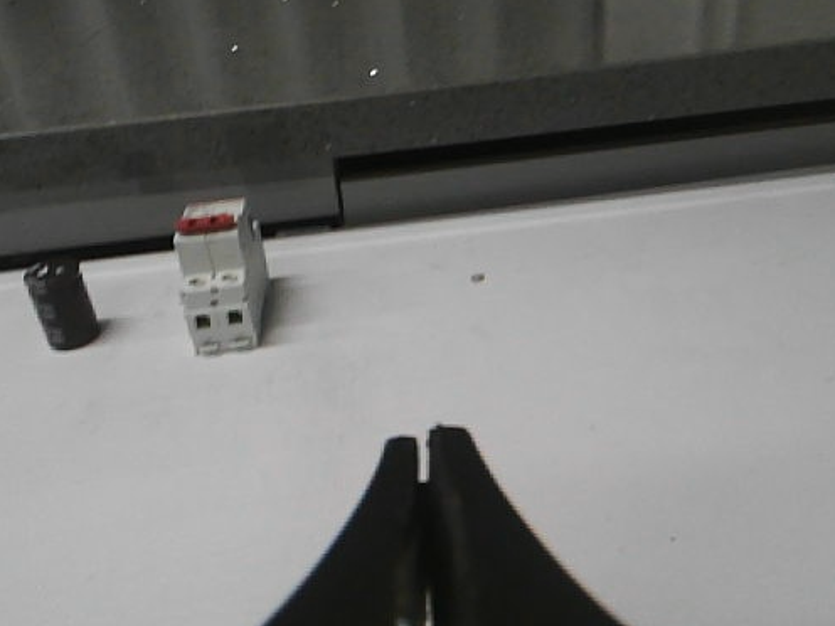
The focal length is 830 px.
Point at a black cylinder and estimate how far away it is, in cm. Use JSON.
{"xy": [53, 281], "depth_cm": 46.2}
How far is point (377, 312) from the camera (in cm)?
48.6
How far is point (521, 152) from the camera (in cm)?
58.1
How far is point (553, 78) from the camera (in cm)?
52.4
